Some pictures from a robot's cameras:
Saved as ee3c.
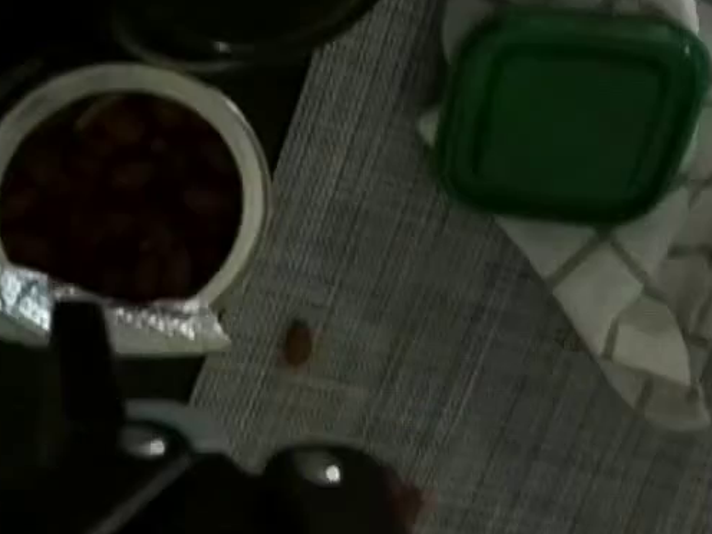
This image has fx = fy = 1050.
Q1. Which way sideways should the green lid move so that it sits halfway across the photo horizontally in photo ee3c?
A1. left

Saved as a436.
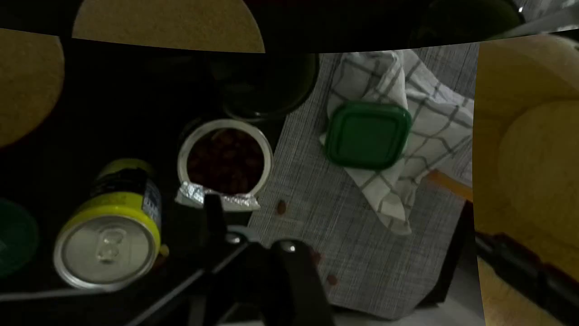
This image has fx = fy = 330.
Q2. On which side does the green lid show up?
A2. right

